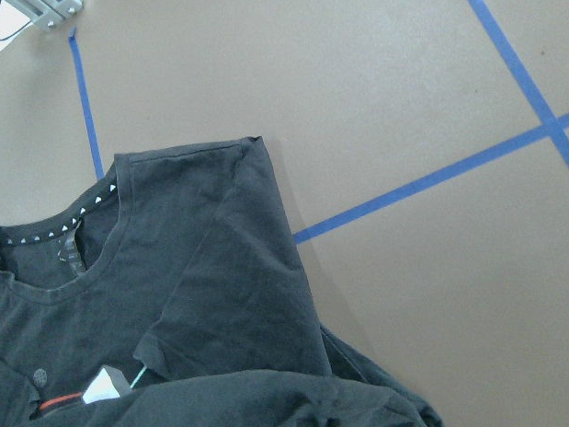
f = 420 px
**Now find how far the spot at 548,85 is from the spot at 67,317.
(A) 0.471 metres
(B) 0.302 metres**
A

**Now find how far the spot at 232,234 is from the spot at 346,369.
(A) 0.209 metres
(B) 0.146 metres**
B

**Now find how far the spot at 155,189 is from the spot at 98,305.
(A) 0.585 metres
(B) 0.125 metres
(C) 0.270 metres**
B

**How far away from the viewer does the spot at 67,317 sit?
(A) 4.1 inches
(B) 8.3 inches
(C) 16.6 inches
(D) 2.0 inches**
C

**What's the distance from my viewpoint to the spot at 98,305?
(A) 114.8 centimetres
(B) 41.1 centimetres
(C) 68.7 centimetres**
B

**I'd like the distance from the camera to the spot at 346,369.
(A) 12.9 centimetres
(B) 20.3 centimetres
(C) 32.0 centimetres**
C

